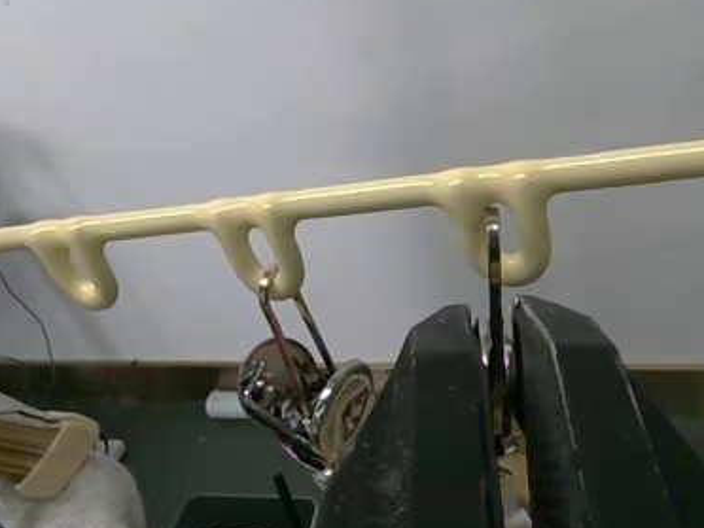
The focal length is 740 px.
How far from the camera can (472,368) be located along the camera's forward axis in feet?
0.265

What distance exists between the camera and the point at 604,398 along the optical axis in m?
0.073

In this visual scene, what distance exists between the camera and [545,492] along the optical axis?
0.241 ft

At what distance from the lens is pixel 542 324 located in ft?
0.293

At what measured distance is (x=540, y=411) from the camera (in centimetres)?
8.1

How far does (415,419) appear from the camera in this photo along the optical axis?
73mm

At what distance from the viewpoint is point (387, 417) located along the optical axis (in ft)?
0.251
